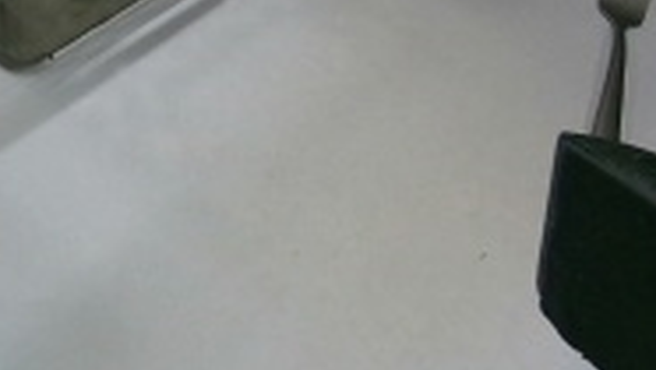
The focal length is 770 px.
[request] Distance of point <414, 361> from the lens? Use a full sentence.
[reply] In camera coordinates, point <414, 361> has a depth of 249 mm.
[request] Distance of point <135, 329> from the lens? Use a full sentence.
[reply] In camera coordinates, point <135, 329> has a depth of 225 mm.
[request] Distance of point <375, 234> from the lens? Use a full sentence.
[reply] In camera coordinates, point <375, 234> has a depth of 275 mm.
[request] Distance of point <44, 65> from the lens? Use a full sentence.
[reply] In camera coordinates, point <44, 65> has a depth of 275 mm.
[request] Distance of point <622, 361> from the lens? Use a full sentence.
[reply] In camera coordinates, point <622, 361> has a depth of 91 mm.
